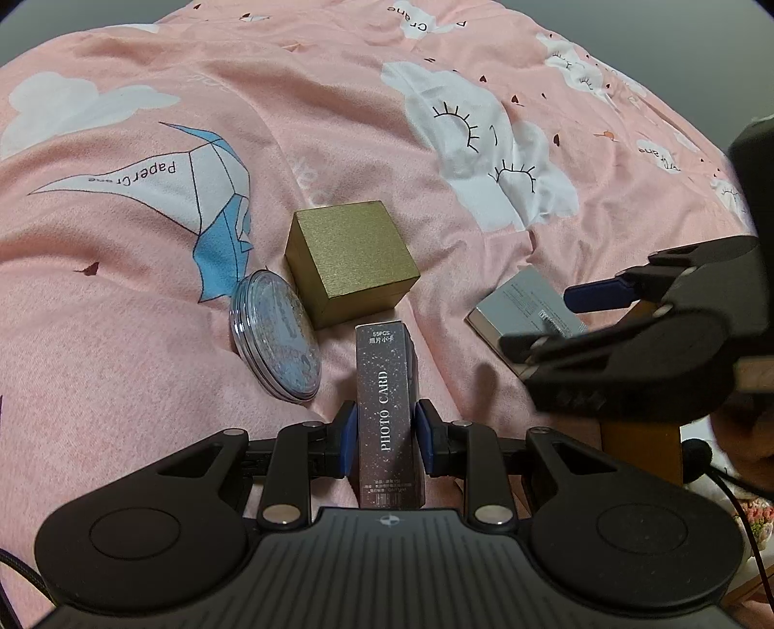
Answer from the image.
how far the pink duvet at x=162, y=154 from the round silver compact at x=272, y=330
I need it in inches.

Around 4.3 inches, point to point.

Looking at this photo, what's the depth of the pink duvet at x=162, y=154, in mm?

The depth is 141 millimetres.

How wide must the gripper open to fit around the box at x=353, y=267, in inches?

Something like 2.7 inches.

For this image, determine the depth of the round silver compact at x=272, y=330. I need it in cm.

It's 16.2 centimetres away.

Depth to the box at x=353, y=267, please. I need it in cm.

Somewhere near 19.2 centimetres.

